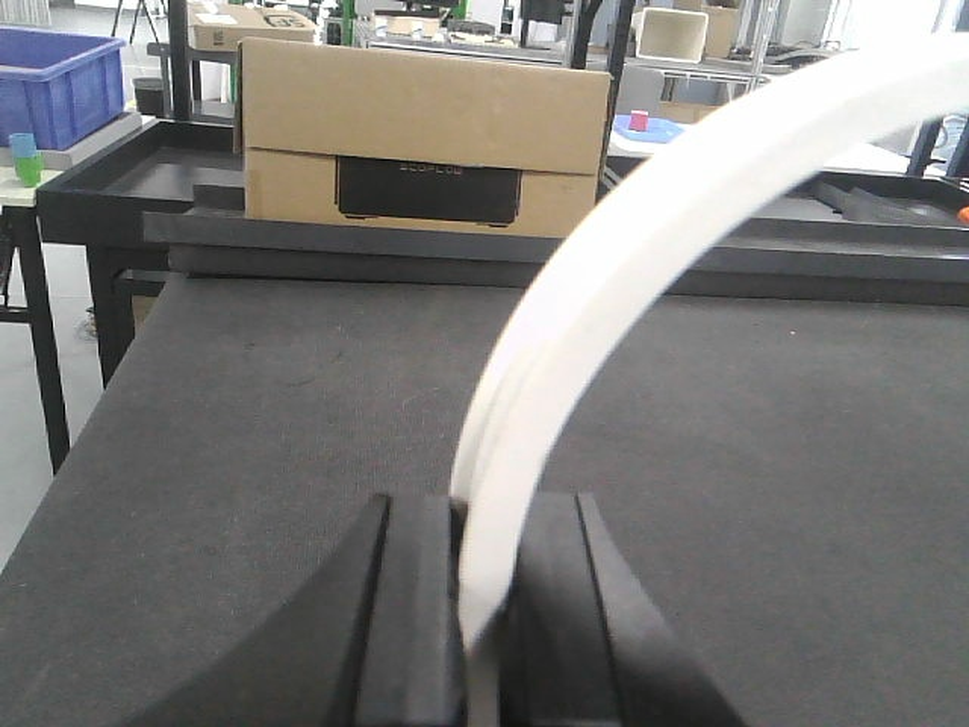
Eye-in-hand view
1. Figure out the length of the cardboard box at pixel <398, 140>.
0.453 meters.
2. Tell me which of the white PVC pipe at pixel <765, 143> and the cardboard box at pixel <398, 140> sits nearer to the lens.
The white PVC pipe.
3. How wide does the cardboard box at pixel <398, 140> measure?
0.214 meters.
